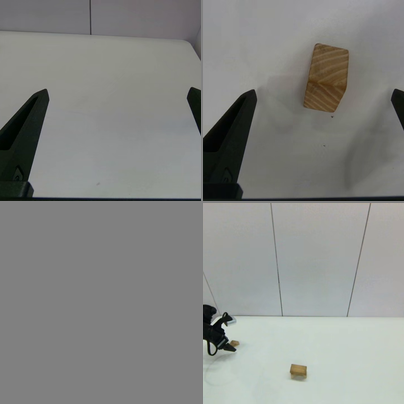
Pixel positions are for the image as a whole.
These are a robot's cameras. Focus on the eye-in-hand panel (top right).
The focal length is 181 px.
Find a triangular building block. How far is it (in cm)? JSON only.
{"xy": [327, 78], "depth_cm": 11.4}
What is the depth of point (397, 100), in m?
0.118
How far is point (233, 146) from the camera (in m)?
0.083
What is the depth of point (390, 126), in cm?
14.4
